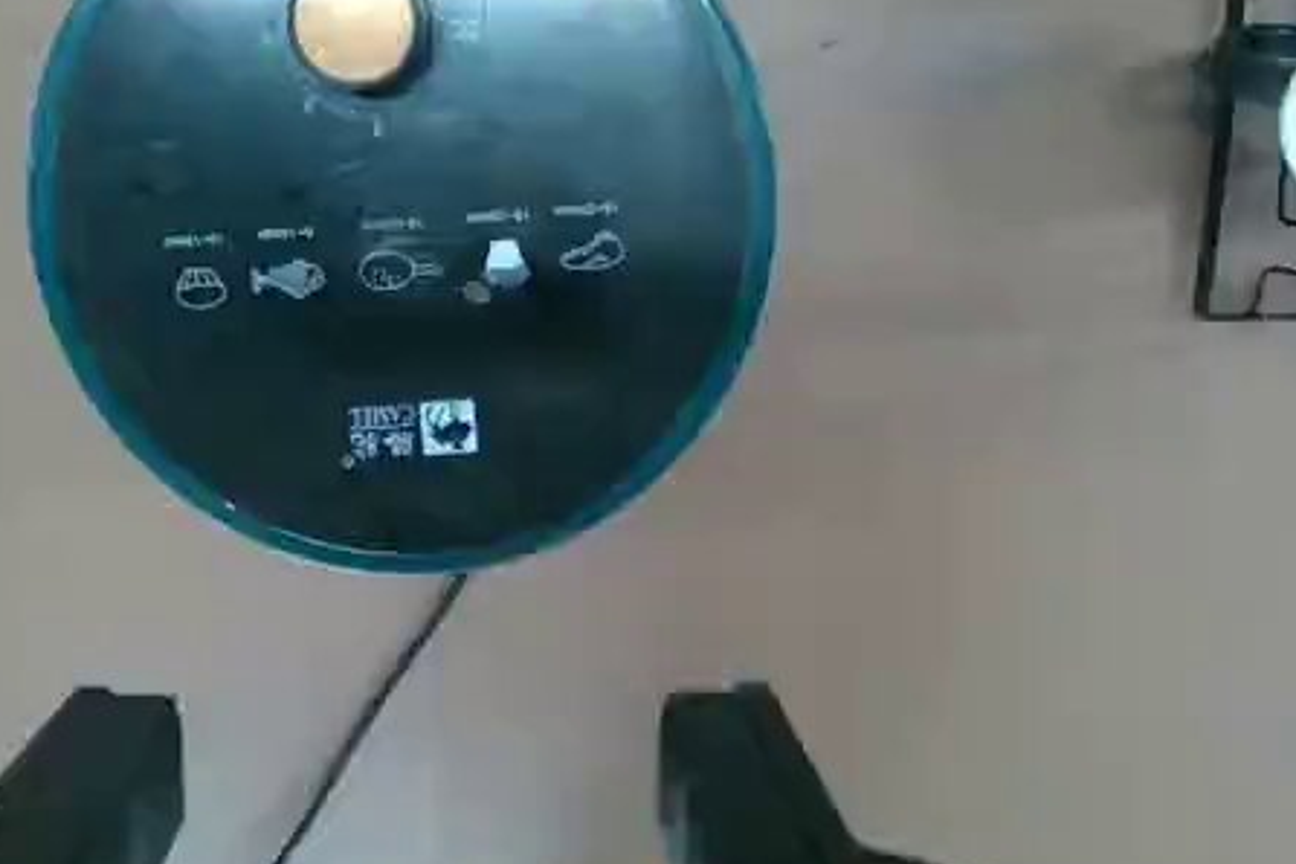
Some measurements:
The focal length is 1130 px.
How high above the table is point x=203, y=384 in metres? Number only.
0.261

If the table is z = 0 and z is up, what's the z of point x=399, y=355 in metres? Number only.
0.262

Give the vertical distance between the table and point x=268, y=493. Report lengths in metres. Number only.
0.262

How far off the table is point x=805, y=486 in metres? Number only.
0.000

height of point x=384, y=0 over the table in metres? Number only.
0.280

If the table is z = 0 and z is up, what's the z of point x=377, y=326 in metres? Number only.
0.262

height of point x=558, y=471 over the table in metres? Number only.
0.262

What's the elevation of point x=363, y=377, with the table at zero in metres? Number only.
0.262

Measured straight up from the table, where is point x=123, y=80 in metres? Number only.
0.260

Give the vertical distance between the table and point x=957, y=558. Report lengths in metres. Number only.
0.000

